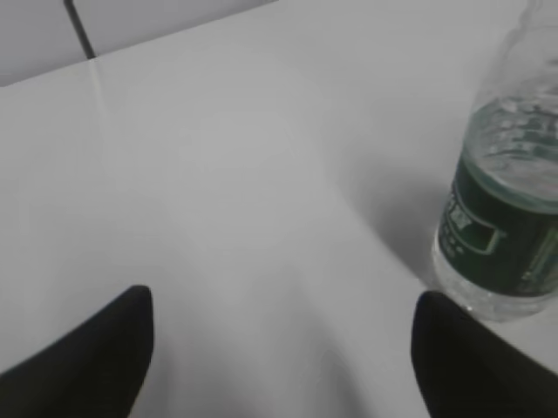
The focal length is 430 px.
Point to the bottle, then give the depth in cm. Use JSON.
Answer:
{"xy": [507, 218], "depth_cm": 15.4}

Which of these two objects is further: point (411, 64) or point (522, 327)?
point (411, 64)

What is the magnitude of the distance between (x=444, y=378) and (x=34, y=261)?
22.9 centimetres

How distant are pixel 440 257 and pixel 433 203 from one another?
0.209 ft

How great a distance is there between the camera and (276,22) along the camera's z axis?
0.446 m

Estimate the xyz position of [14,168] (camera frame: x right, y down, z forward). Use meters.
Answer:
(-0.187, -0.019, 0.306)

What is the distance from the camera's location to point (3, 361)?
0.204m

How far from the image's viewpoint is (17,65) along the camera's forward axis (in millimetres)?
419

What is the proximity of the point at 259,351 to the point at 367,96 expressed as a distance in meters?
0.220

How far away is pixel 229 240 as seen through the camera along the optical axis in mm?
246

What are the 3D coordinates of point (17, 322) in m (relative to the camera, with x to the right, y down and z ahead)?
(-0.132, 0.065, 0.218)

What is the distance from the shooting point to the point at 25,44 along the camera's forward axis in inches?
16.23

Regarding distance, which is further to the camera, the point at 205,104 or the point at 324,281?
the point at 205,104

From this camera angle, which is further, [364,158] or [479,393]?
[364,158]

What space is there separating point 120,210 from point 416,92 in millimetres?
236

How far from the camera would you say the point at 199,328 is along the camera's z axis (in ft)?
0.685

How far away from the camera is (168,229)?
255 mm

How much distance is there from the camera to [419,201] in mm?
257
